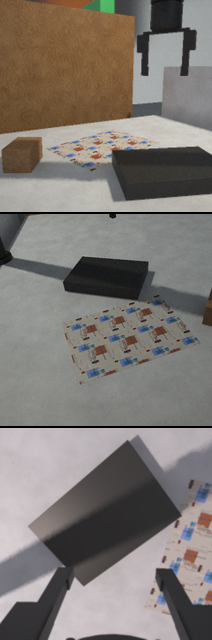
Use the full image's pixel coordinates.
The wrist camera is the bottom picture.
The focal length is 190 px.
<question>Estimate the distance from the fingertips to the sheet of paper @ (210,550). (in millimeters)</question>
<answer>approximately 304 mm</answer>
